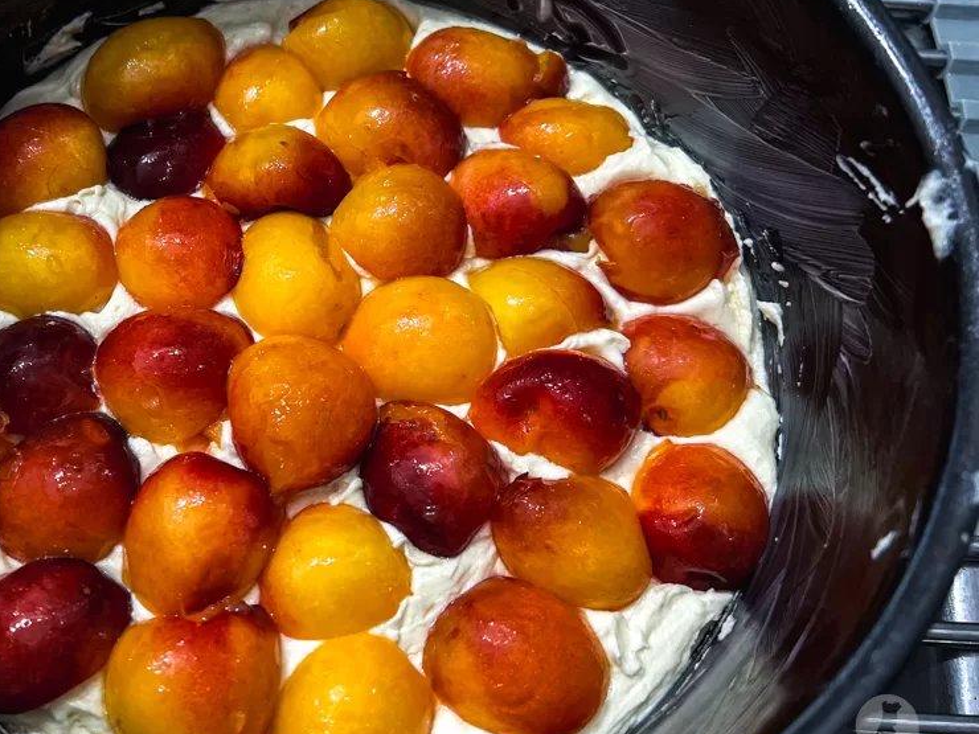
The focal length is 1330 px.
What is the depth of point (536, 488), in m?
0.32
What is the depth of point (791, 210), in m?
0.36
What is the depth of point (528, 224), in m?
0.35
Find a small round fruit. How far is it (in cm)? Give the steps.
Location: (516, 663)
Edge pixels: (433, 624), (602, 701)
Span in the image = √((602 − 433)² + (701 − 624)²) = 186 px
True span ≈ 4.3 cm
Distance from the camera = focal length × true span / span in the image = 1330 × 4.3 / 186 = 30.7 cm
